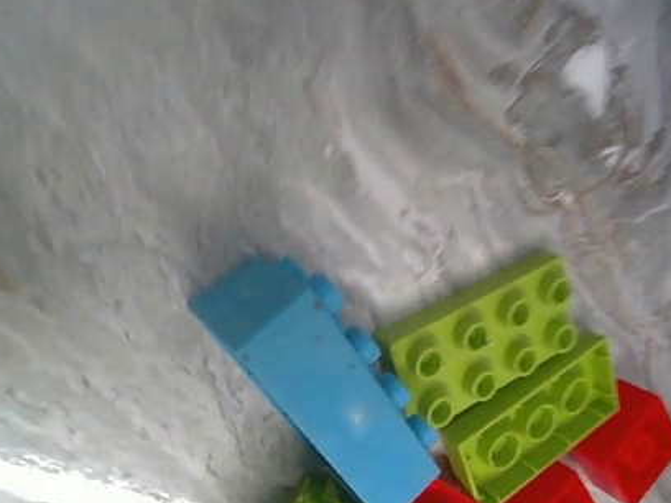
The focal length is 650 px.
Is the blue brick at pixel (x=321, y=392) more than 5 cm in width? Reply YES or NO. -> NO
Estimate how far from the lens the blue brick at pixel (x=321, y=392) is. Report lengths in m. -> roughly 0.133 m
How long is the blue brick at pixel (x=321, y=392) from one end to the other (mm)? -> roughly 70 mm
